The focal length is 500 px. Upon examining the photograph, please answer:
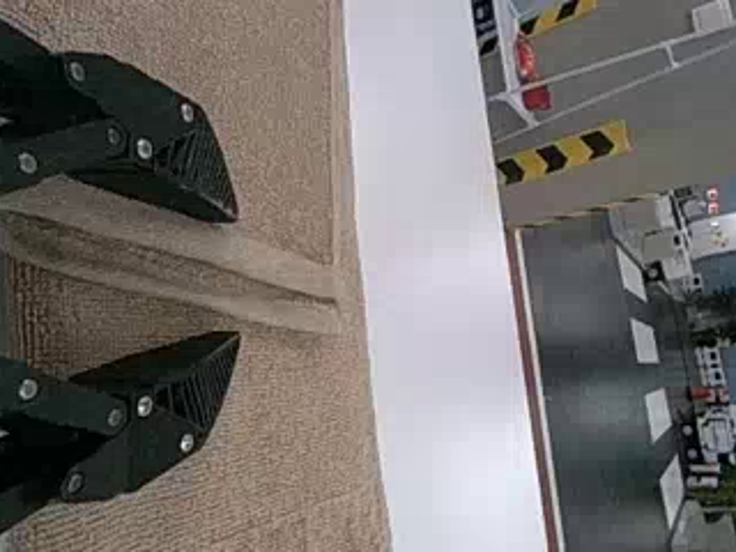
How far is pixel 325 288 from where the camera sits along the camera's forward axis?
263 mm

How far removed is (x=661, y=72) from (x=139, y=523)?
2056mm

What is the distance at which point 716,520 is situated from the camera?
23.604ft

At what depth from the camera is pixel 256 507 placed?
8.38 inches

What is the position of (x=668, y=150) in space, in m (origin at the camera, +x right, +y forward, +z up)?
(1.265, 1.987, 0.529)

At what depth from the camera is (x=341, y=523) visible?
9.70 inches

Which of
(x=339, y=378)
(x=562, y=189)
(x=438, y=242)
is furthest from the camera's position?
(x=562, y=189)

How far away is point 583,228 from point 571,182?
2772mm

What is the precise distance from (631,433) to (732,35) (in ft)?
13.562

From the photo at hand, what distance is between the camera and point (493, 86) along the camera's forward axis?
225.7 centimetres

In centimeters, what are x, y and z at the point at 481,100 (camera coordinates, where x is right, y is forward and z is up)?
(12.5, 53.4, 19.2)

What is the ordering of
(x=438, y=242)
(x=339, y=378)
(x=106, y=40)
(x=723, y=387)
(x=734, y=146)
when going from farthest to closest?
(x=723, y=387) → (x=734, y=146) → (x=438, y=242) → (x=339, y=378) → (x=106, y=40)

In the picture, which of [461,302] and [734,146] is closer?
[461,302]

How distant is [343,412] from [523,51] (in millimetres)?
2037

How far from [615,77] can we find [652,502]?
472.0cm

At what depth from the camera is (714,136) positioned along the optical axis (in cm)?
188.6

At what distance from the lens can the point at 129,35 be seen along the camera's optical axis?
20.6 centimetres

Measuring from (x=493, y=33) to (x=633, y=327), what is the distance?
501.7 centimetres

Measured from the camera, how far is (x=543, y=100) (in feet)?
6.239

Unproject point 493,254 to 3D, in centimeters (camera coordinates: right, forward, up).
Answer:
(12.2, 47.5, 2.1)

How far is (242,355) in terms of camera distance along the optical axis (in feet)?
0.733

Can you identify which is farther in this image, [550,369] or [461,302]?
[550,369]

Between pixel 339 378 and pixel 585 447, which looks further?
pixel 585 447
